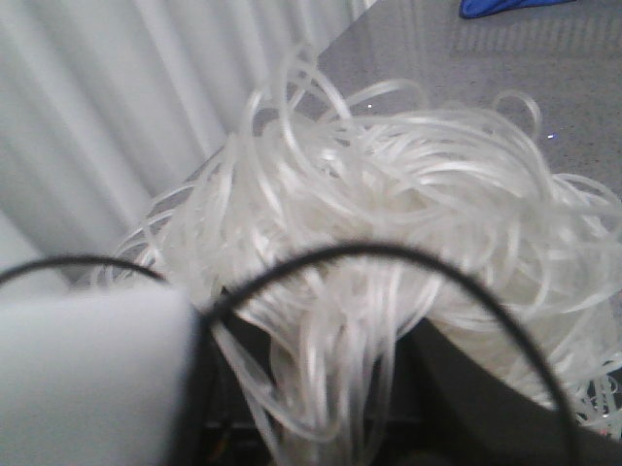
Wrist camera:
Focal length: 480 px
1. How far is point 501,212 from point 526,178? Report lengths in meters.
~0.014 m
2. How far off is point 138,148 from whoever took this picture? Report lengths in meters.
~0.580 m
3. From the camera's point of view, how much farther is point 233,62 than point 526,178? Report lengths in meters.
~0.528 m
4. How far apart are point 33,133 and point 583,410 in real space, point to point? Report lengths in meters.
~0.518 m
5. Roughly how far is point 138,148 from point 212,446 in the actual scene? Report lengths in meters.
~0.552 m
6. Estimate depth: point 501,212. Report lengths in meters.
~0.138 m
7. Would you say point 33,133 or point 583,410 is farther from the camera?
point 33,133
